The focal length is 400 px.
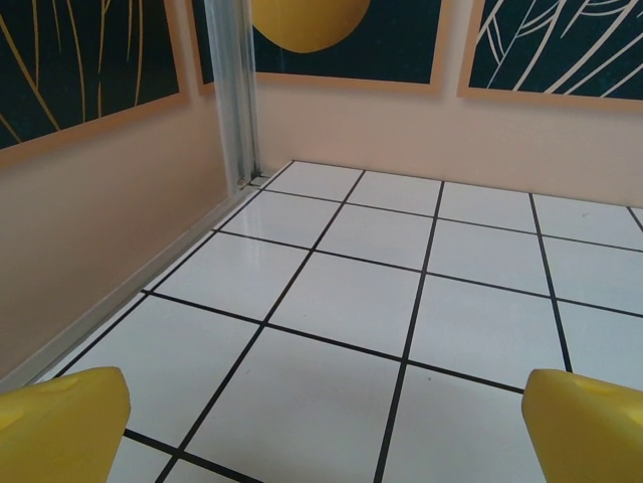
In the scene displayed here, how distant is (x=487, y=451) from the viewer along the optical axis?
0.204m

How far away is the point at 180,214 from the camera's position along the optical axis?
1.499 feet

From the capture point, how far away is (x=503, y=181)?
47.1 cm

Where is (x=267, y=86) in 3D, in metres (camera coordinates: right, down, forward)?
(-0.067, -0.203, 0.510)

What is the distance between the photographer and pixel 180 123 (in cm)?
43.9

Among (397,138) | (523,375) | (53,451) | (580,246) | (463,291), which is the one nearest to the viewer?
(53,451)

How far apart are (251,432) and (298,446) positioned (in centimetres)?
2.7

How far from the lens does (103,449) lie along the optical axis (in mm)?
87

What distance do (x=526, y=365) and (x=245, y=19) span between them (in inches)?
18.24

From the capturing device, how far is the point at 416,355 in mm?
258

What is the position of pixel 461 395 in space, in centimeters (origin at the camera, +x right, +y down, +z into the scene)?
(8.4, 8.9, 23.2)

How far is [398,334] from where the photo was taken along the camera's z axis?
275 millimetres

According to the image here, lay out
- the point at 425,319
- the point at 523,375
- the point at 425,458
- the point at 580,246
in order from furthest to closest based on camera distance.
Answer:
the point at 580,246, the point at 425,319, the point at 523,375, the point at 425,458

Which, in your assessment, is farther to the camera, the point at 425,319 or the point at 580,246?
the point at 580,246

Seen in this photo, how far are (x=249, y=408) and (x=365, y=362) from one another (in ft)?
0.251

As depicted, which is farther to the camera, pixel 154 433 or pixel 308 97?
pixel 308 97

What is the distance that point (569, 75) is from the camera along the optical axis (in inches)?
15.63

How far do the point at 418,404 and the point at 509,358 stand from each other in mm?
74

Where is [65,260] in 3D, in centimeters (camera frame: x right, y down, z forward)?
(-20.9, 1.3, 32.4)

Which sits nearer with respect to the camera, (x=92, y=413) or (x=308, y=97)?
(x=92, y=413)

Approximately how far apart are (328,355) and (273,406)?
49mm

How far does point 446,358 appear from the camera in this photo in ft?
0.842

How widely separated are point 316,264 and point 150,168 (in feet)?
0.669
